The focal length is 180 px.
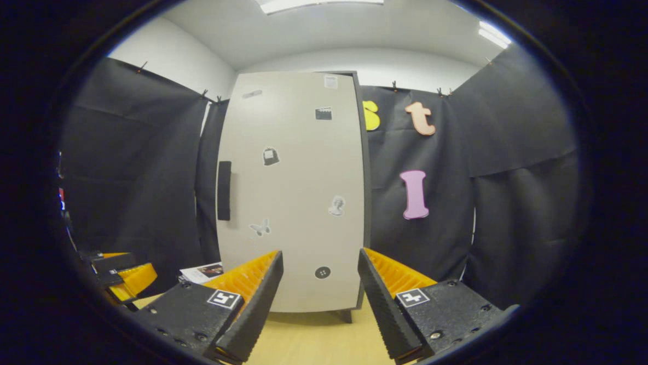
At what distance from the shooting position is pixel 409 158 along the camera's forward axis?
3.304 ft

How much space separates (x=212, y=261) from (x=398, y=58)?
8.165 feet

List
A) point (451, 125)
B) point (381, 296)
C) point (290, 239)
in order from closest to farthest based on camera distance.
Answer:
point (381, 296)
point (290, 239)
point (451, 125)

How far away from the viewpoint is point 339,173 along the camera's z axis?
34.0cm

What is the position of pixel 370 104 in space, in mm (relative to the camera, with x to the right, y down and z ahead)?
(332, -624, 1116)

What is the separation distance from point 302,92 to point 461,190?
1.142 metres

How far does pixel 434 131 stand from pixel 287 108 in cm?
108.3

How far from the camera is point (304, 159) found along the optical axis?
1.090 feet

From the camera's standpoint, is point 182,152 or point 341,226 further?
point 182,152

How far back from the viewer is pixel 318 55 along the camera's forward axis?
1.449m

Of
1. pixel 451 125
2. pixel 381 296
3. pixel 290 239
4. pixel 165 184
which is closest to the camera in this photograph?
pixel 381 296

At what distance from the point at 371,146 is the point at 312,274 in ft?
3.177

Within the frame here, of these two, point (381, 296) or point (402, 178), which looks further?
point (402, 178)

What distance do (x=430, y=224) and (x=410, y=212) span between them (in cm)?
18.1

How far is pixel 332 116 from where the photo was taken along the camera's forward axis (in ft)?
1.138

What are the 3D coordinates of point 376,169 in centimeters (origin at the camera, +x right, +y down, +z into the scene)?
(32.1, -9.2, 104.3)

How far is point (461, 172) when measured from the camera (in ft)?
3.038

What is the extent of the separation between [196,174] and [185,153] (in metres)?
0.213

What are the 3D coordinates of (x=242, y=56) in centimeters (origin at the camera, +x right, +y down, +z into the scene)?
(-91.1, -165.2, 137.8)

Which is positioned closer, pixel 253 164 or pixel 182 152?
pixel 253 164

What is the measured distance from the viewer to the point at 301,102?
1.117 feet

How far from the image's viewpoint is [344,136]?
0.347 meters

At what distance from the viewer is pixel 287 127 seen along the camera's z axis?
13.07 inches
